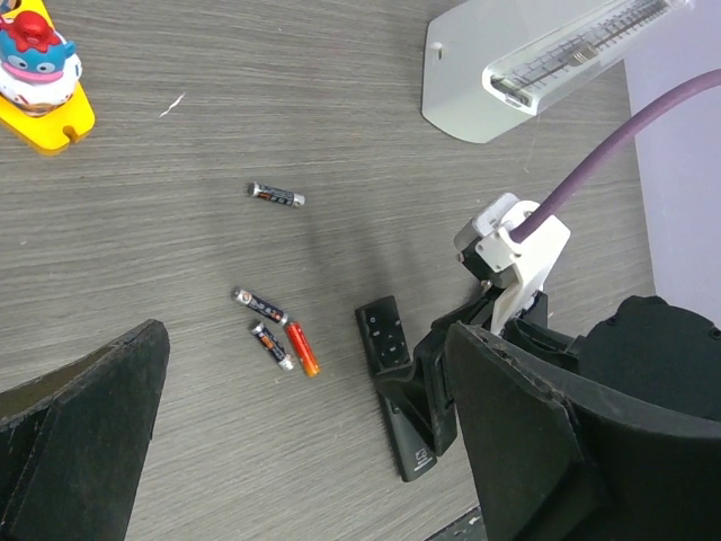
Q: How far into the scene is the spot at pixel (352, 389), counting from the camera (mm)? Format: JSON
A: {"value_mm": 390}
Q: Judge whether the spot at pixel (300, 207) lies more than 200 millimeters away from the camera. Format: JSON
A: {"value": true}
Q: Based on this photo, what's the distance between the spot at pixel (352, 389) and the spot at pixel (300, 207) (mm)? Format: JSON
A: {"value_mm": 149}
Q: quick q: the spot at pixel (720, 349) farther from cam than the spot at pixel (130, 71)? Format: JSON
A: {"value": false}
Q: how far the spot at pixel (630, 318) from the spot at pixel (720, 349)
In mm, please. Format: JSON
A: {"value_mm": 32}
